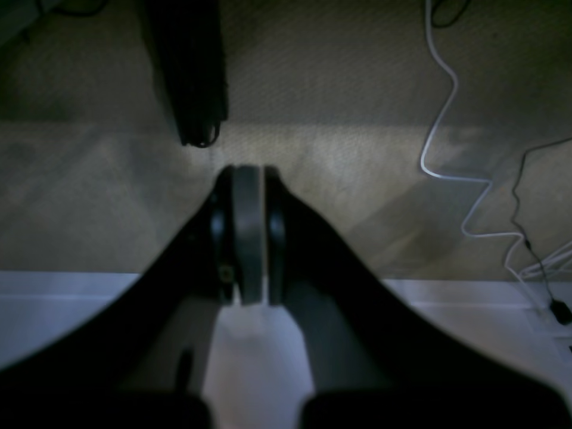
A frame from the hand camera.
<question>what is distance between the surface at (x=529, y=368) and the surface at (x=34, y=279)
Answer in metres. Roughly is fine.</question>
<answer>1.71 metres</answer>
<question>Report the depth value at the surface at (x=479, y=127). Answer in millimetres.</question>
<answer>800 millimetres</answer>
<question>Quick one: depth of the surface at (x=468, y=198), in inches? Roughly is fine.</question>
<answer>39 inches</answer>
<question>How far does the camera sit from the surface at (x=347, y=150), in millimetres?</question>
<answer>824 millimetres</answer>
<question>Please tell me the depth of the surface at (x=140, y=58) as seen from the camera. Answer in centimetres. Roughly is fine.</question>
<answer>60 centimetres</answer>
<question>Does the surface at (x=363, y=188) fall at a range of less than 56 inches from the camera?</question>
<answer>yes</answer>
